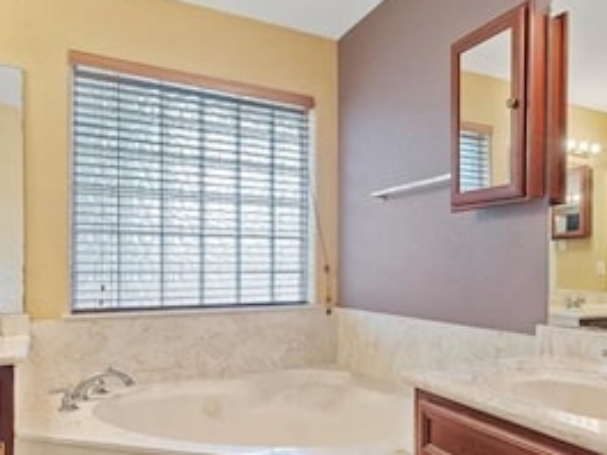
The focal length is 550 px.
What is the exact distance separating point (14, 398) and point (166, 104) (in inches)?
61.6

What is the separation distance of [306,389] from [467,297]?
1.01m

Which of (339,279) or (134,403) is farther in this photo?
(339,279)

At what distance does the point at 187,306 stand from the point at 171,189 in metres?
0.62

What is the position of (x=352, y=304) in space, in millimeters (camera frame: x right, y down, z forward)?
(296, 440, 3017)

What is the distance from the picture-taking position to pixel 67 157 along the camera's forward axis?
2.69m

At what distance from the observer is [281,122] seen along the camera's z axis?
10.5 feet

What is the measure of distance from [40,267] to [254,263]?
3.43 feet

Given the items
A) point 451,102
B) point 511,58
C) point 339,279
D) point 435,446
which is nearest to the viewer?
point 435,446

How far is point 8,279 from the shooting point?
253 centimetres

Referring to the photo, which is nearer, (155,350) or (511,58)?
(511,58)

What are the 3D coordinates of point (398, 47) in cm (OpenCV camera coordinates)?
(48, -87, 267)

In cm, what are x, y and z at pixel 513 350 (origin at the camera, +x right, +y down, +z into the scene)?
(77, 45, 188)

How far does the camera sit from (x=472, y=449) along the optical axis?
1.30 meters

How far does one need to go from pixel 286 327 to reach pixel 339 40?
169 centimetres

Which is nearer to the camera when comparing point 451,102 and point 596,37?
point 596,37

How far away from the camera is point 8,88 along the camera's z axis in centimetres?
260

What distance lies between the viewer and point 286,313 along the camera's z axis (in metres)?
3.03

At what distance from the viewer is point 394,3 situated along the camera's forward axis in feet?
8.90

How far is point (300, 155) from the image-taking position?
3240mm

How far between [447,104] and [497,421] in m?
1.47

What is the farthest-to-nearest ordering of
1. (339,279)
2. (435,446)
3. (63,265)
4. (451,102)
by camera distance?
(339,279) > (63,265) > (451,102) > (435,446)

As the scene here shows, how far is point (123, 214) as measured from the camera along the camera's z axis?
2.83 m
